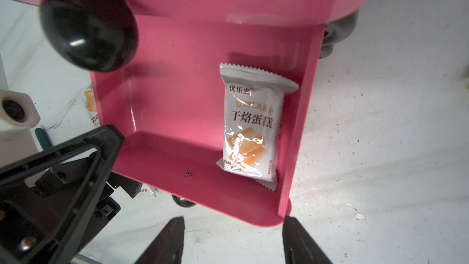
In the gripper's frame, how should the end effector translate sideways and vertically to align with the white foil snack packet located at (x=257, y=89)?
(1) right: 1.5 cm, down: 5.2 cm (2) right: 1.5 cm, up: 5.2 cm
2
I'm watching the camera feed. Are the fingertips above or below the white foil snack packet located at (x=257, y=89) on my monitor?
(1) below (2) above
1
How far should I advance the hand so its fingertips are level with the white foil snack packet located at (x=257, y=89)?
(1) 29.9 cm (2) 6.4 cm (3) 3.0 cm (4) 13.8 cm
2
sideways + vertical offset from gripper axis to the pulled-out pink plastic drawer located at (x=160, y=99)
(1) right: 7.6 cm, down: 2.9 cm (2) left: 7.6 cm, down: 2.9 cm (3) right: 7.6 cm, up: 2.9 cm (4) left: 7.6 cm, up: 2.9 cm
4
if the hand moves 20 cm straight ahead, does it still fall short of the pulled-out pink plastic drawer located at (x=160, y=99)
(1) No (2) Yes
1
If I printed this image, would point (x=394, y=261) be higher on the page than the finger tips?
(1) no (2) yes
1
